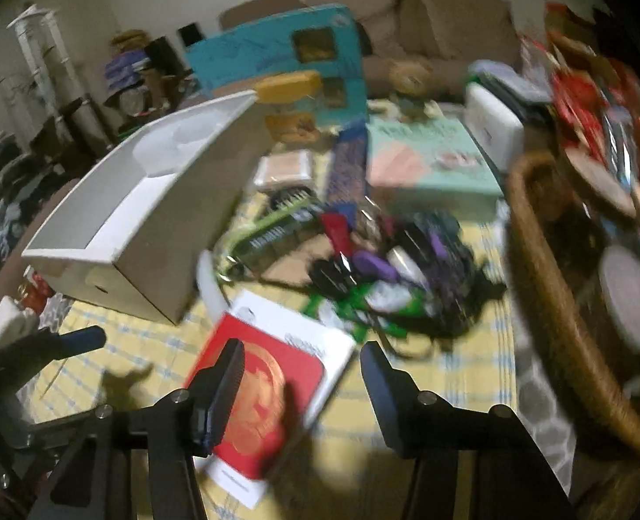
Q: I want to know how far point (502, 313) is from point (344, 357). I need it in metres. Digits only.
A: 0.135
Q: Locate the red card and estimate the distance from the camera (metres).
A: (264, 399), 0.156 m
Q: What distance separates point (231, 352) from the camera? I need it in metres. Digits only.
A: 0.098
